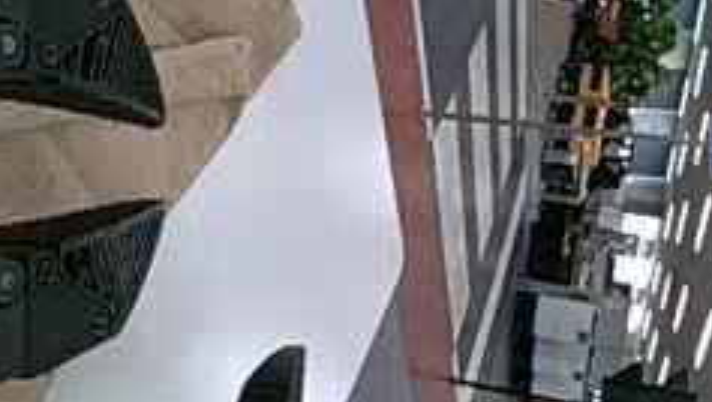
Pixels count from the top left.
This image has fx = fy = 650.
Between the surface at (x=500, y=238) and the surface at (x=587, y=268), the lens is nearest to the surface at (x=500, y=238).
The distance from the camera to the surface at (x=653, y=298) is 9.33 metres.
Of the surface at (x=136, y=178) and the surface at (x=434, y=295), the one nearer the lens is the surface at (x=136, y=178).
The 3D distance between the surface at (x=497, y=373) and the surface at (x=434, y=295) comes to 3.82 metres.
